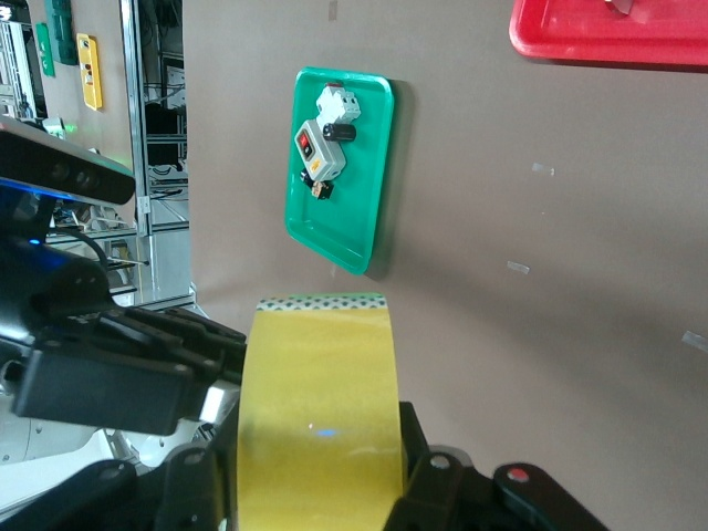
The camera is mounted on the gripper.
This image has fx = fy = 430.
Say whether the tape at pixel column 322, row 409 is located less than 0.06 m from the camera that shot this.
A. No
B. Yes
A. No
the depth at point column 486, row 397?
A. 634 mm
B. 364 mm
A. 634 mm
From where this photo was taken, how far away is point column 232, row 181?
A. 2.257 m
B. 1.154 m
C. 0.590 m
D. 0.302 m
B. 1.154 m
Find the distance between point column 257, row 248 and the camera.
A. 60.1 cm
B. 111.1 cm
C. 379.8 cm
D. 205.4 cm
B. 111.1 cm
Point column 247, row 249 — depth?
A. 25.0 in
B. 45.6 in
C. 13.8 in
B. 45.6 in
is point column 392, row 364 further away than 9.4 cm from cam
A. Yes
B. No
A. Yes
